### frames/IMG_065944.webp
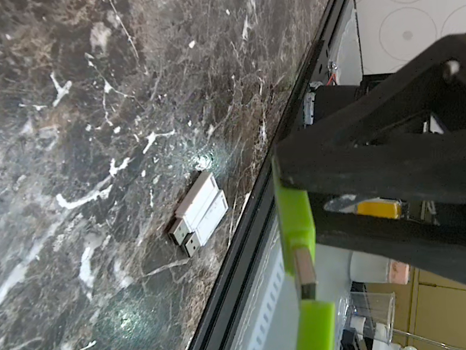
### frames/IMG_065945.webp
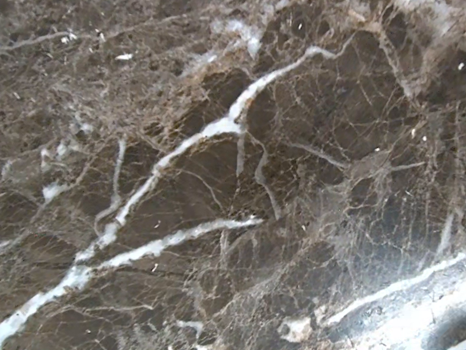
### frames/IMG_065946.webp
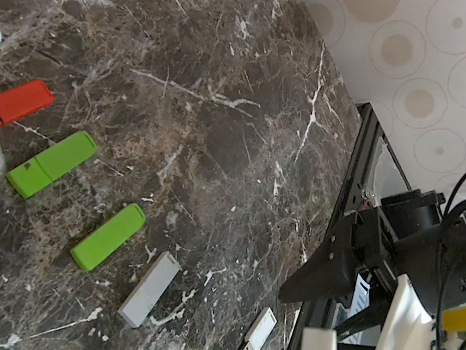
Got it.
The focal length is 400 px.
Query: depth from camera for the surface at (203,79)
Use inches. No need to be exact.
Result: 17 inches
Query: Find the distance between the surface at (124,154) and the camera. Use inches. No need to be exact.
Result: 13 inches
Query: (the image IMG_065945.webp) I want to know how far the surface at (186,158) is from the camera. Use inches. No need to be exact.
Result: 8 inches
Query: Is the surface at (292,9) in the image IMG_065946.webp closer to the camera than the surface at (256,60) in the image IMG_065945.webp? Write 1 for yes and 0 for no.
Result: 0
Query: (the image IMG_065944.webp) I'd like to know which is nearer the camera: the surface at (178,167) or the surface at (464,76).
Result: The surface at (464,76)
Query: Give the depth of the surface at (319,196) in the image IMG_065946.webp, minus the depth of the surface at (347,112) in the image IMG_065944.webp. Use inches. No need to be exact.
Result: 16 inches
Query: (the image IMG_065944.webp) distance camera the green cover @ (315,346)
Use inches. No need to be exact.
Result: 3 inches
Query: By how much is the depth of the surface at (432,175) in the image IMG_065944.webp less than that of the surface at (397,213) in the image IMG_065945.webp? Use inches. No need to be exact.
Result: 4 inches
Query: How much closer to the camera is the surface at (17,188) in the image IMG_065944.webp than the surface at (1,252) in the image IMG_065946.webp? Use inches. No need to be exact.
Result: 3 inches
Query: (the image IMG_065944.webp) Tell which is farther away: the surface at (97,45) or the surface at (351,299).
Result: The surface at (351,299)
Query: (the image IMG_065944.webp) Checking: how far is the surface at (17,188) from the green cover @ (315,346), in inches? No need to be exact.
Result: 6 inches
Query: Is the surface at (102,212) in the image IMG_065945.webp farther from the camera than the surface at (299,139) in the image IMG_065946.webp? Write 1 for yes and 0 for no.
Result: 0
